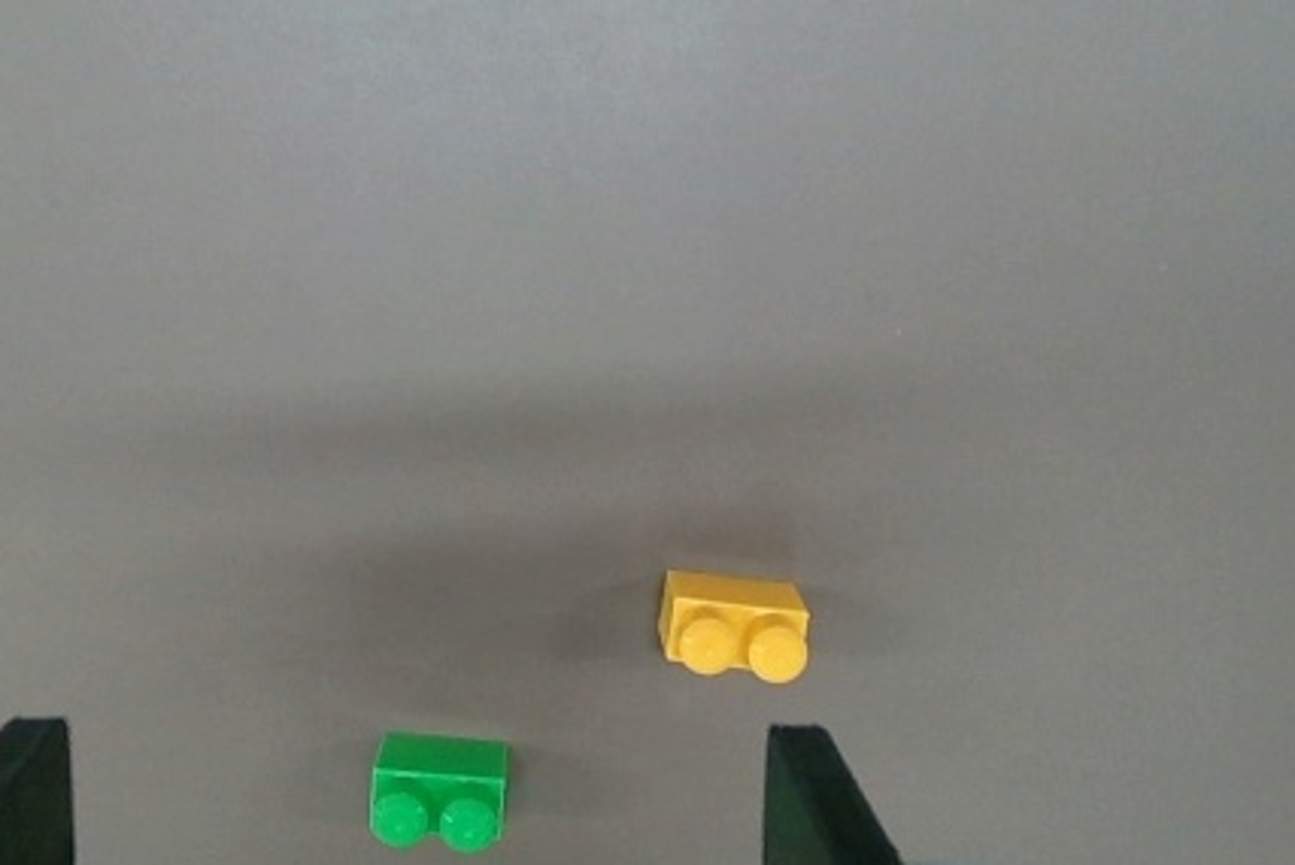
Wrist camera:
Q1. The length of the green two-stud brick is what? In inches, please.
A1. ~2.5 inches

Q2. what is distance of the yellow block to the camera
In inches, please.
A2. ~20.7 inches

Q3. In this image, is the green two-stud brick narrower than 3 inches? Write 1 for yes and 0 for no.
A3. 1

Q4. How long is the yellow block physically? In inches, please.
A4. ~2.6 inches

